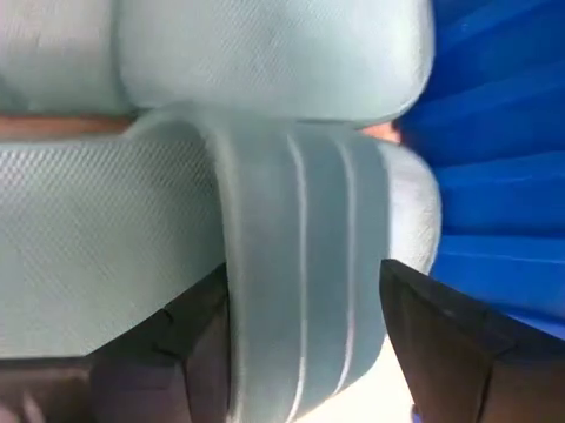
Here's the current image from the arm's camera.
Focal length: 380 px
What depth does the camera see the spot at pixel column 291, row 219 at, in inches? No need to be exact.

I'd estimate 4 inches.

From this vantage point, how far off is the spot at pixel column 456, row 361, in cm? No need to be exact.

Estimated at 7 centimeters.

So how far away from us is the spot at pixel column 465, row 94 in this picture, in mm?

Approximately 161 millimeters.

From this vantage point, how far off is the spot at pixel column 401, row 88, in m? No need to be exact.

Maybe 0.16 meters.

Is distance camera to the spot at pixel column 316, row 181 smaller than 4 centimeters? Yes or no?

no

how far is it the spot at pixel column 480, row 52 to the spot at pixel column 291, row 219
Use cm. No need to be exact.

Around 11 centimeters, point to point.

